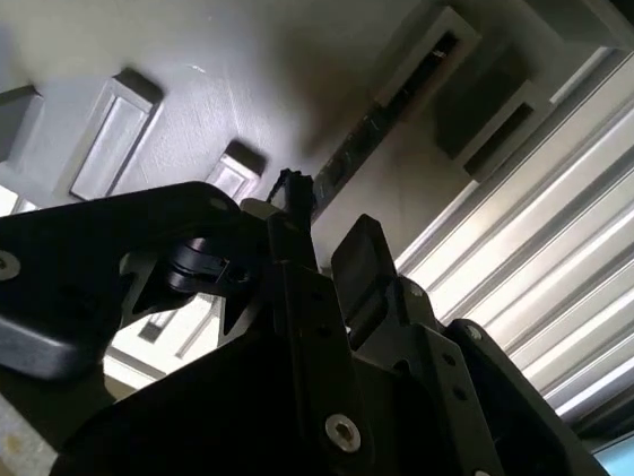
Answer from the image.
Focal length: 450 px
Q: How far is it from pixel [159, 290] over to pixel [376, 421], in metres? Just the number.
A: 0.053
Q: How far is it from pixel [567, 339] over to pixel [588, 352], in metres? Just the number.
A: 0.017
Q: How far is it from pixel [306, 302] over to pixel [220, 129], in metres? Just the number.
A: 0.109
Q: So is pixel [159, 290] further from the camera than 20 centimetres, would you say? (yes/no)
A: No.
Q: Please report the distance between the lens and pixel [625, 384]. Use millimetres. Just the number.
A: 252
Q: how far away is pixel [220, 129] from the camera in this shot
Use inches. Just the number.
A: 6.9
